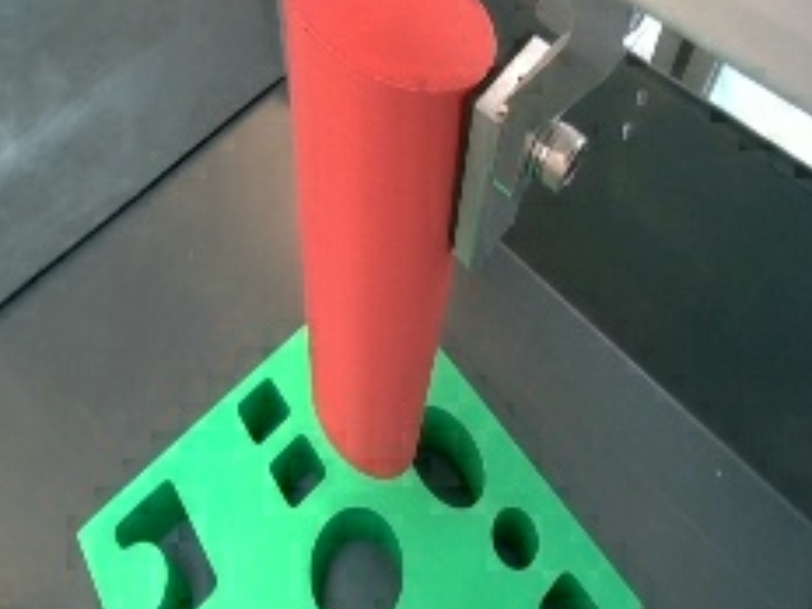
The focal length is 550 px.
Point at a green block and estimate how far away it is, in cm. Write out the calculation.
Pixel: (505, 600)
Edges: (92, 519), (572, 519)
Apparent size = 572 - 92 = 480 px
Actual size ≈ 28.2 cm
Distance from the camera = focal length · actual size / apparent size = 550 · 28.2 / 480 = 32.3 cm
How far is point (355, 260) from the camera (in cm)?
13.6
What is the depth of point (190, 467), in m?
0.336
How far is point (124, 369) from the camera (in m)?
0.427
